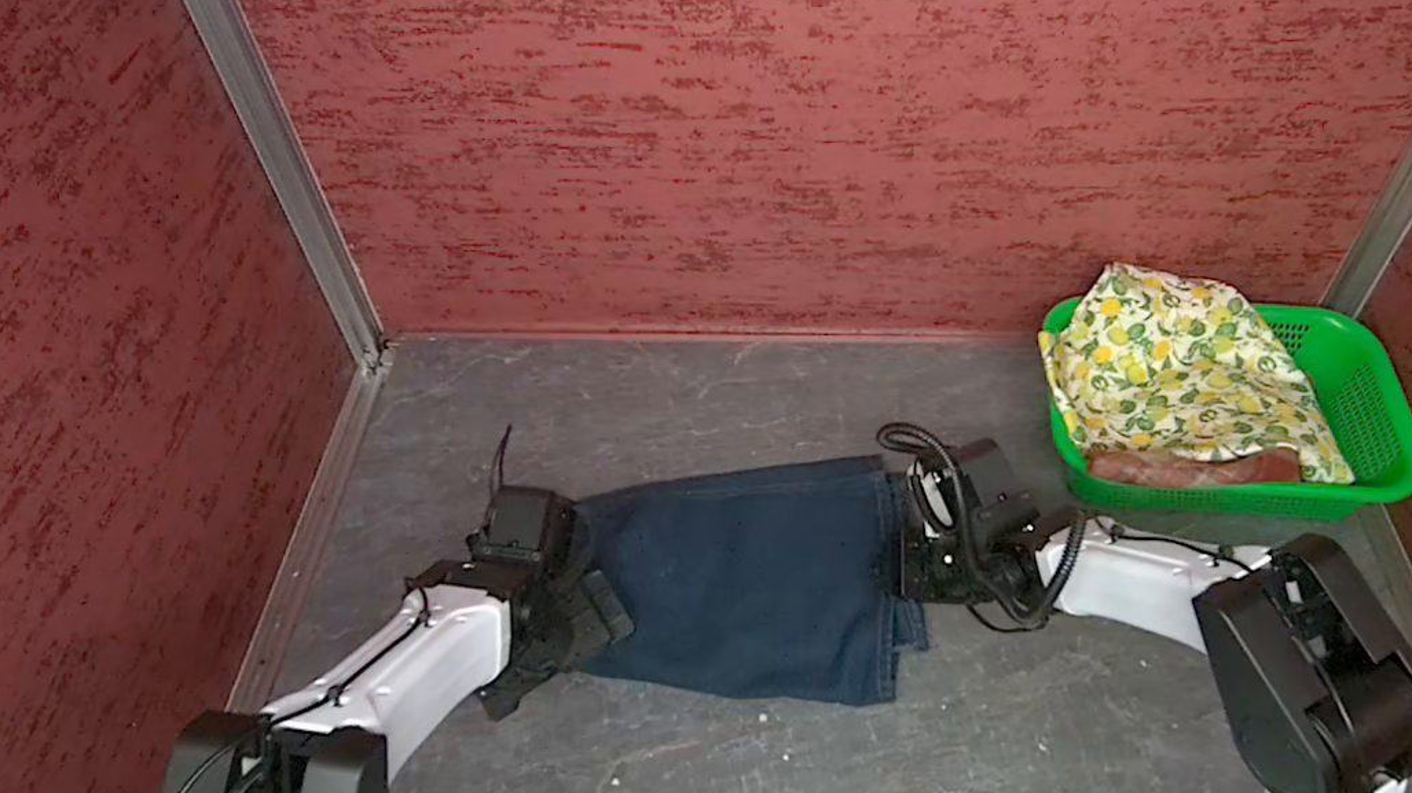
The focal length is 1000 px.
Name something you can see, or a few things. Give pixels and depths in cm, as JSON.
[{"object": "yellow floral skirt", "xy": [1156, 366], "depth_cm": 114.8}]
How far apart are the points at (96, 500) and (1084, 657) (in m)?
0.872
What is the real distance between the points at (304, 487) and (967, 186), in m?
0.824
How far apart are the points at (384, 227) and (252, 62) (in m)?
0.221
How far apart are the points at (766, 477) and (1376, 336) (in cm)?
71.5
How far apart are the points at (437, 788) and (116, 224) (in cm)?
54.8
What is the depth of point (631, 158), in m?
1.066
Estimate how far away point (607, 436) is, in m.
1.144
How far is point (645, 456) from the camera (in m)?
1.127
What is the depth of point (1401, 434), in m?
1.049
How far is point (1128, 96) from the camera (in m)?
1.013
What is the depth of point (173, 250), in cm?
89.6
